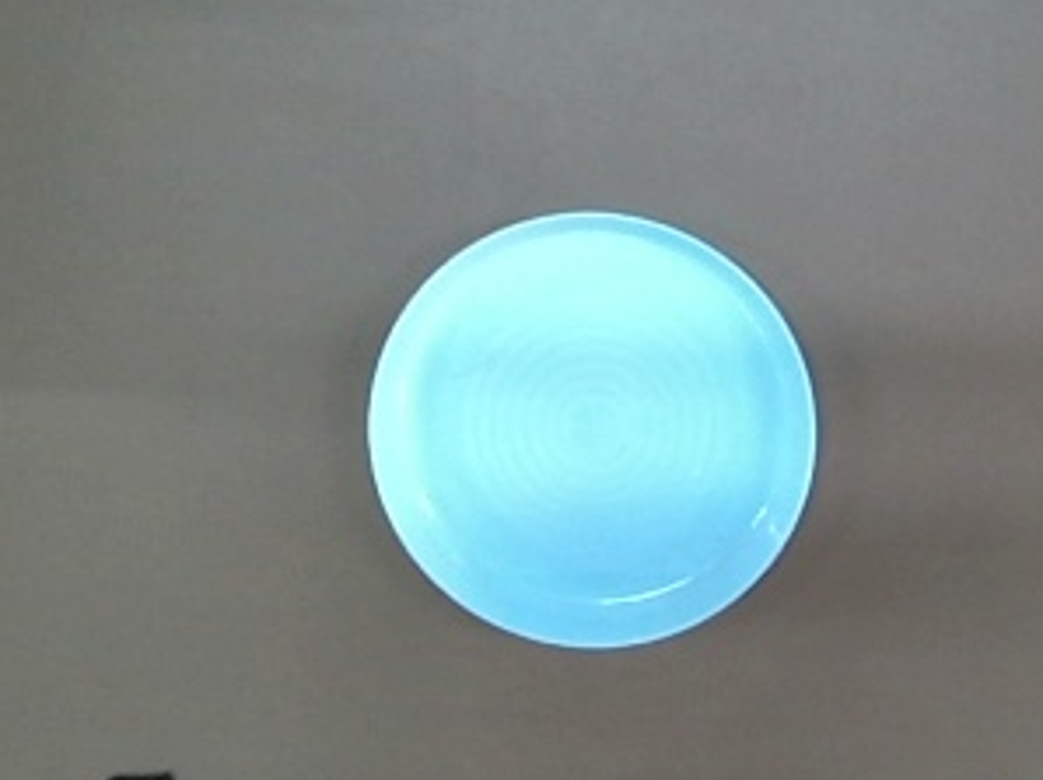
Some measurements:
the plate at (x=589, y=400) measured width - 18.6 cm
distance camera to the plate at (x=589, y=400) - 57.6 cm
